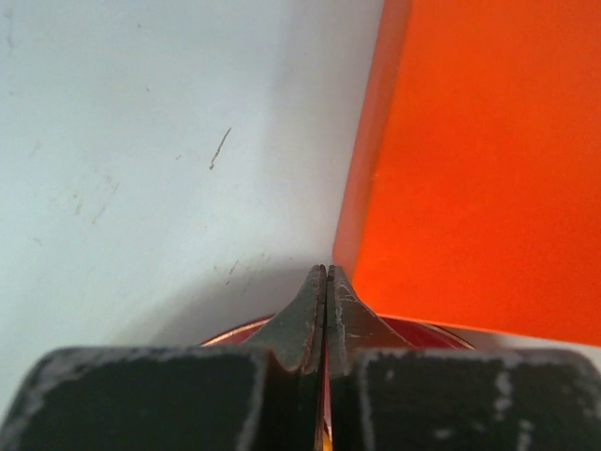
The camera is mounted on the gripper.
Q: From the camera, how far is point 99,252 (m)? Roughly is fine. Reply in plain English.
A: In camera coordinates, point 99,252 has a depth of 0.24m.
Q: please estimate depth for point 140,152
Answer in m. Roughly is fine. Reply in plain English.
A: From the lens, point 140,152 is about 0.23m away.
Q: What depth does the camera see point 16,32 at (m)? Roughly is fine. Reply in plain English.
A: From where the picture was taken, point 16,32 is about 0.21m away.
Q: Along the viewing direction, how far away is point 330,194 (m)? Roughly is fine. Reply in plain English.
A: The distance between the lens and point 330,194 is 0.24m.
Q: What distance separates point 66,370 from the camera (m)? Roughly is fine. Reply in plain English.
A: Measured from the camera, point 66,370 is 0.03m away.
